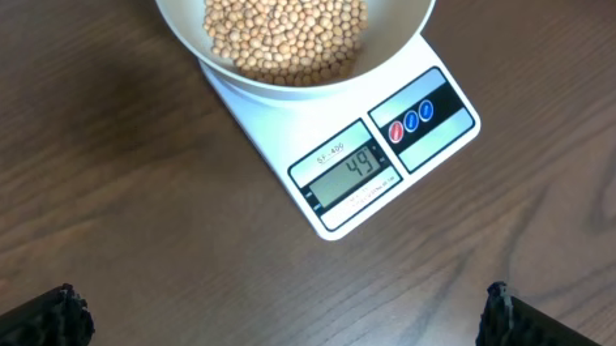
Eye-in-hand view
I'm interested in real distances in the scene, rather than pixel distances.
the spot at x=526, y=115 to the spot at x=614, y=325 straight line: 17 cm
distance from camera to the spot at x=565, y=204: 34 cm
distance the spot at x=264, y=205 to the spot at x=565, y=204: 23 cm
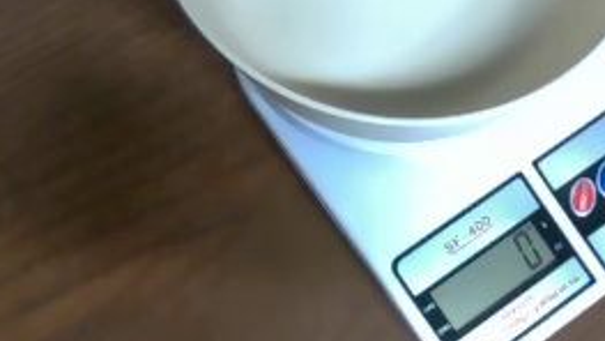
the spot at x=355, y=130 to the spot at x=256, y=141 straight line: 10 cm
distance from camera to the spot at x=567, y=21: 27 cm
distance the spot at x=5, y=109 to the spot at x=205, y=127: 9 cm
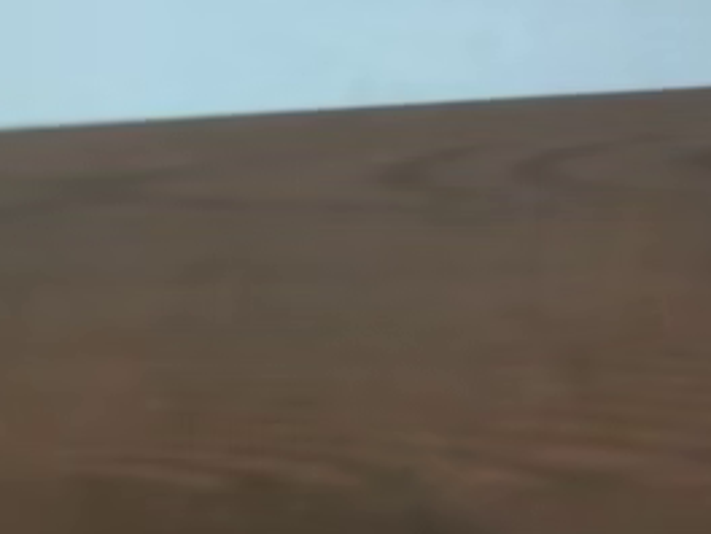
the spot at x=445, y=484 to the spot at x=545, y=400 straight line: 7 cm
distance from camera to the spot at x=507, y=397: 41 cm
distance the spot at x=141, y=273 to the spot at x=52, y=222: 10 cm
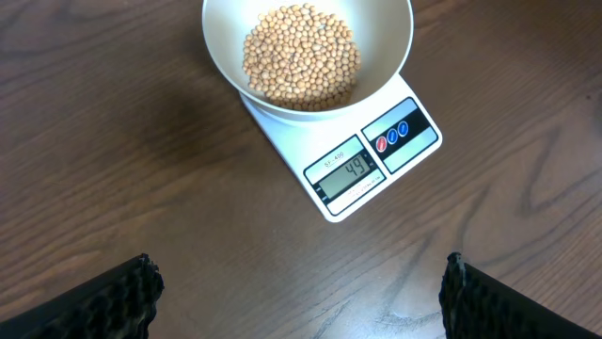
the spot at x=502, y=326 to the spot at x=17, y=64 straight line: 46 cm
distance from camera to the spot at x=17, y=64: 32 cm
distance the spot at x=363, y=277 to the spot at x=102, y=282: 26 cm
